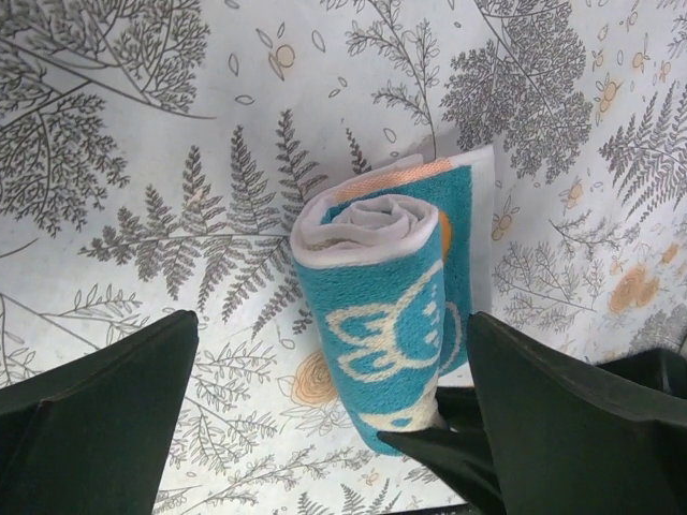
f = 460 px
(1) Kindly provide the distance between the spot at pixel column 42, row 127 and the spot at pixel column 52, row 467. Use inches. A rough figure will do. Answer in JSON.
Solution: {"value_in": 4}
(2) how far away is the spot at pixel column 173, row 126 from the spot at pixel column 316, row 436
Use inches. A rough figure will do. Answer in JSON.
Solution: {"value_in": 7}
(3) How far off is the spot at pixel column 52, row 467 from whoever took this picture? Use inches. A rough figure will do. Answer in JSON.
Solution: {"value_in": 3}
(4) what depth is the spot at pixel column 92, row 481 at
Use inches. A rough figure will do. Answer in JSON.
Solution: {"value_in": 3}
(5) What's the depth to the spot at pixel column 42, row 127? Use inches. A rough figure will do. Answer in JSON.
Solution: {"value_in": 5}
(6) Is the spot at pixel column 195, row 409 or is the spot at pixel column 150, row 127 the farther one from the camera? Answer in JSON.
Solution: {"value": "spot at pixel column 195, row 409"}
